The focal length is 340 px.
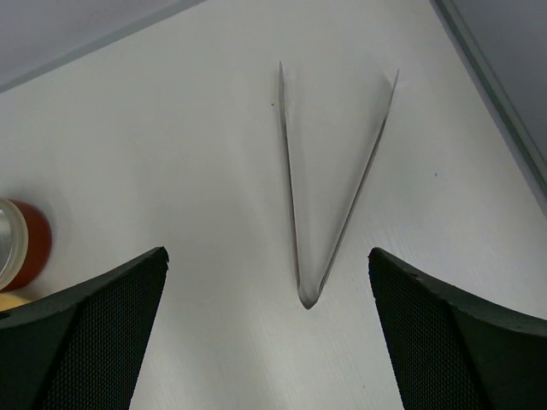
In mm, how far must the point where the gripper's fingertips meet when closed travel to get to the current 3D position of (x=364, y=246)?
238

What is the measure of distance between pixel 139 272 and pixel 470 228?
13.58 inches

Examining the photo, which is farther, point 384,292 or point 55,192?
point 55,192

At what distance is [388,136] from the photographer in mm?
378

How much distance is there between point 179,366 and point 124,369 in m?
0.298

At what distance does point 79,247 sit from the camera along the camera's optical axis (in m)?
0.412

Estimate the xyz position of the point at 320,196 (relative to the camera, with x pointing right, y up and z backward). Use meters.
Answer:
(0.052, 0.013, -0.378)

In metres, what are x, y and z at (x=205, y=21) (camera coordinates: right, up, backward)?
(-0.089, 0.245, -0.437)

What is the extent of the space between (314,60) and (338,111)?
0.241ft

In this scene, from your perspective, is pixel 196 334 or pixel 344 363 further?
pixel 196 334

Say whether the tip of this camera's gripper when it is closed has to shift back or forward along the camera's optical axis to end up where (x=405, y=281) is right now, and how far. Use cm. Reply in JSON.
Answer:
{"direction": "back", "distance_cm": 3.9}

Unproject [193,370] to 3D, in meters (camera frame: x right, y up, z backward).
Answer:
(-0.088, -0.180, -0.369)

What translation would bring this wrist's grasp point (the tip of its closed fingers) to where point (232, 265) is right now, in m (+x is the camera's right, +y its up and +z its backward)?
(-0.043, -0.045, -0.231)

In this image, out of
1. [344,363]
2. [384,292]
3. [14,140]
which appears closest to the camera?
[384,292]

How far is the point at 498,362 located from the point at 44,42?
0.570 m

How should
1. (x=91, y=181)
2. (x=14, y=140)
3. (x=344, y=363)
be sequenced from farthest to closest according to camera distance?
(x=14, y=140) > (x=91, y=181) > (x=344, y=363)

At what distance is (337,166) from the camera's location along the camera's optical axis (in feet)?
1.248

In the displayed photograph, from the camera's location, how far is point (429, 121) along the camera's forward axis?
0.375m

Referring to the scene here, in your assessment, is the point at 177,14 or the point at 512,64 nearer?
the point at 512,64

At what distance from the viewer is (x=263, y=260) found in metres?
0.376

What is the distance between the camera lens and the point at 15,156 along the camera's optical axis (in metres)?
0.447

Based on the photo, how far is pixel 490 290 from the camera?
339 mm

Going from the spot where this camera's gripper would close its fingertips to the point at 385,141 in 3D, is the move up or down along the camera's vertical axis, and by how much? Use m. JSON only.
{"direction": "up", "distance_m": 0.095}

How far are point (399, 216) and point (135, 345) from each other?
31.1cm

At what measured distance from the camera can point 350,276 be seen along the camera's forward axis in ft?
1.181

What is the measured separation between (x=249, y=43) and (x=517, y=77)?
0.312m

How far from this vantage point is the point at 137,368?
4.62 inches
